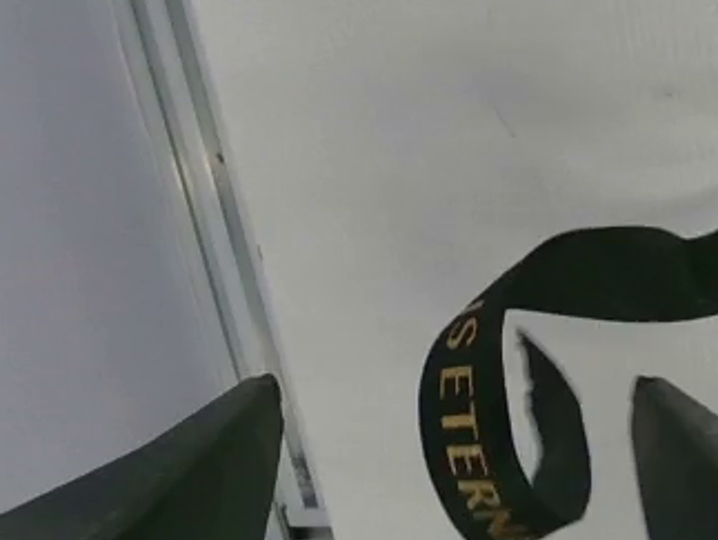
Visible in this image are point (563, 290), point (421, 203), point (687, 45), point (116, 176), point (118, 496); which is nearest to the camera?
point (118, 496)

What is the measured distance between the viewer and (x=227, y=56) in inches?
13.70

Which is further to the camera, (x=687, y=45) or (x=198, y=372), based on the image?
(x=198, y=372)

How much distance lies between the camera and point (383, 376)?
0.357 m

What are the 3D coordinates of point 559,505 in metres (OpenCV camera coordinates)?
(0.075, 0.089, 0.319)

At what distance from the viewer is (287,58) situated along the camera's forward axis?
33.6 centimetres

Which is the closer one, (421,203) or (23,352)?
(421,203)

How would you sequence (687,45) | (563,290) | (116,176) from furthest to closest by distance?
(116,176), (563,290), (687,45)

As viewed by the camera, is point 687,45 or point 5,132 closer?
point 687,45

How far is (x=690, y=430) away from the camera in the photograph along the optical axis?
0.108 m

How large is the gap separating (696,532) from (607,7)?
0.215m

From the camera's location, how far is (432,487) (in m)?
0.362

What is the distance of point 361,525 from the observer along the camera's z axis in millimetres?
385

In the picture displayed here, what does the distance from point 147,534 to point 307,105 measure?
264 mm

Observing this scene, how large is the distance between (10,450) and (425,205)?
18.9 centimetres

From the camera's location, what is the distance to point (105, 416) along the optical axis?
0.400m

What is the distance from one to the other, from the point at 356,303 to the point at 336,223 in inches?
1.31

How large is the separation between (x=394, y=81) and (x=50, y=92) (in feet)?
0.528

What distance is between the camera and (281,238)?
1.186 feet

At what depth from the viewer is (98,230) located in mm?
406

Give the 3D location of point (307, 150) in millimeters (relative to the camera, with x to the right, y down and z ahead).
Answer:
(-19, -46, 344)

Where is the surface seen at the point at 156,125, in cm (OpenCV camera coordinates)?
(-8.6, -6.2, 39.1)

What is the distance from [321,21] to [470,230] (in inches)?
3.70
